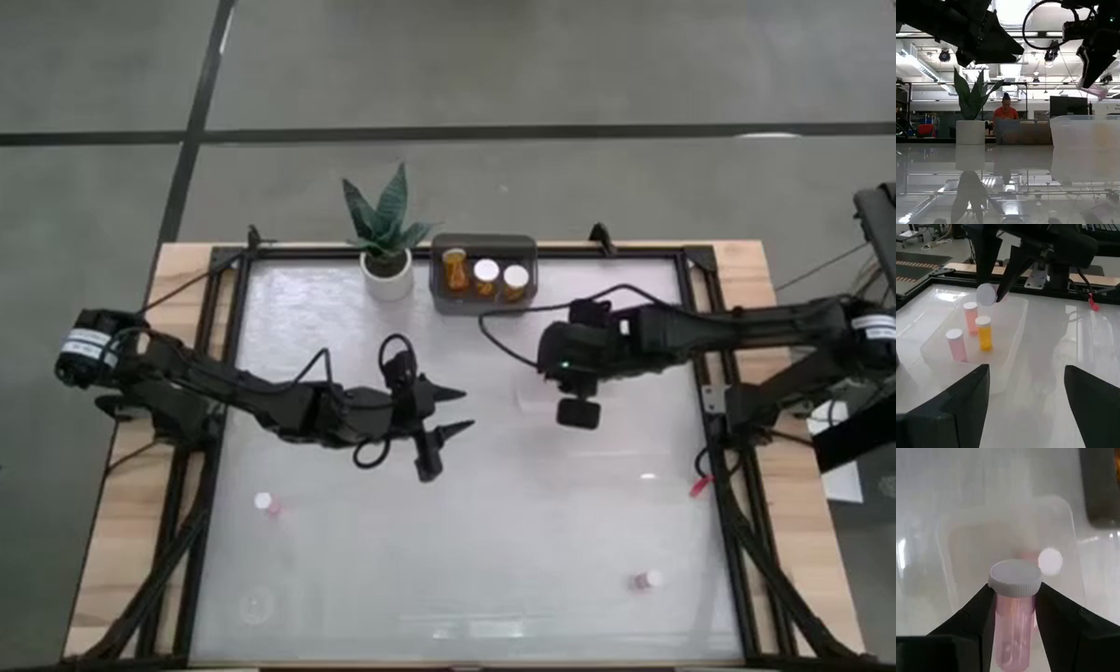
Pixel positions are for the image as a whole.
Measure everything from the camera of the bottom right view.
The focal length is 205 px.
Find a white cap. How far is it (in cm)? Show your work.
Pixel: (1015, 577)
Opposite edges: (989, 578), (1041, 578)
Apparent span = 1041 - 989 = 52 px
Actual span ~ 2.4 cm
Distance = focal length * actual span / apparent span = 205 * 2.4 / 52 = 9.5 cm
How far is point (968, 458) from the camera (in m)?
0.233
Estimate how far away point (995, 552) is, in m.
0.242
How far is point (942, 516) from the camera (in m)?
0.226
